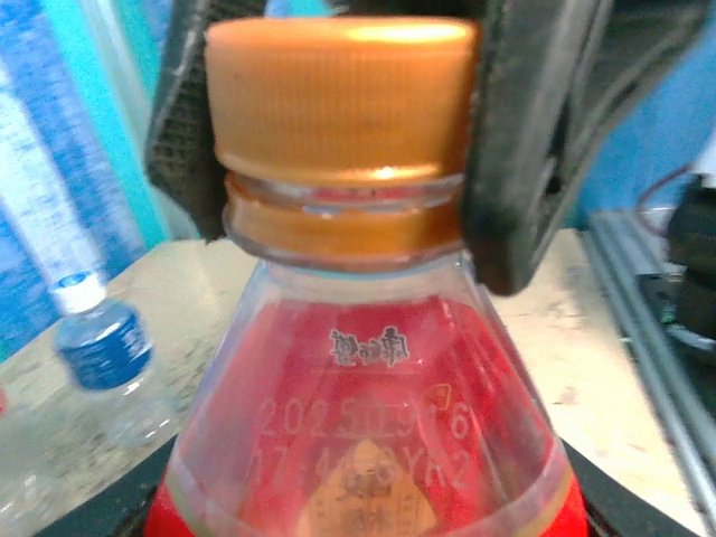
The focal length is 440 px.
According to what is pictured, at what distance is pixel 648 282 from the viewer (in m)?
0.48

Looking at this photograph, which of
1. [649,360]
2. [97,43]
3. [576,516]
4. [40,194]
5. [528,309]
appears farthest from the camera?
[97,43]

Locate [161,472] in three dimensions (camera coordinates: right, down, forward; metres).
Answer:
(-0.028, 0.029, 0.062)

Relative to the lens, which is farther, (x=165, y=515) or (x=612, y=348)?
(x=612, y=348)

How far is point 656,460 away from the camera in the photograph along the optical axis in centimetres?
30.7

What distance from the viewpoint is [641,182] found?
2.089ft

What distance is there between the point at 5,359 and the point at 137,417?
0.32 meters

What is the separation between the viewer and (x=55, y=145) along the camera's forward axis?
0.63m

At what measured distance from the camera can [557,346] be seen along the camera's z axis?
423mm

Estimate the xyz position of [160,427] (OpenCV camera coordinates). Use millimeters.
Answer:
(-185, 147, 401)

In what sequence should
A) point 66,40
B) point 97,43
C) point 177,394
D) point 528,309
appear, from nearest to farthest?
point 177,394
point 528,309
point 66,40
point 97,43

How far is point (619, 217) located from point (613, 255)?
119mm

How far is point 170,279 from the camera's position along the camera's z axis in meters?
0.68

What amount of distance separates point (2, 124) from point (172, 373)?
0.41m

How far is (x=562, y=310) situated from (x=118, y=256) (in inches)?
26.97

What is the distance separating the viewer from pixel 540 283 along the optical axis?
1.702 feet

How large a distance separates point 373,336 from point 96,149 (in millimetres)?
801

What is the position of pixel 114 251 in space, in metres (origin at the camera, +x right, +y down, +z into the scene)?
(-0.412, -0.030, 0.728)

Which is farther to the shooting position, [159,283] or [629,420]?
[159,283]

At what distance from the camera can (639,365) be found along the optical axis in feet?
1.27

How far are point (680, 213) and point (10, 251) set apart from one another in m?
0.75

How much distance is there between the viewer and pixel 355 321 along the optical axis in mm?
55

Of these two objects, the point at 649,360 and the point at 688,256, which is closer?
the point at 688,256
